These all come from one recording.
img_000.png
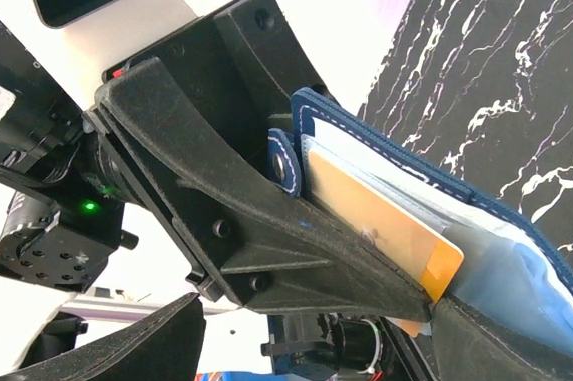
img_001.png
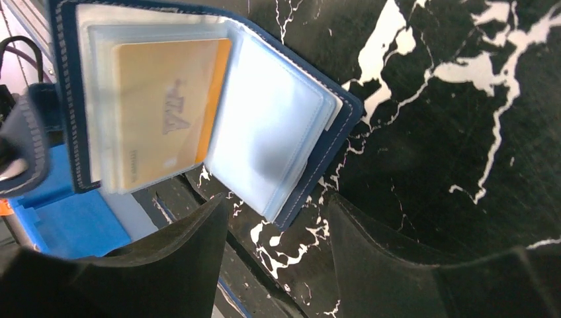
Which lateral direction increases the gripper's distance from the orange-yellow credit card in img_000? Left.
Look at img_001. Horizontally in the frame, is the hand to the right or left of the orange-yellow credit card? Right.
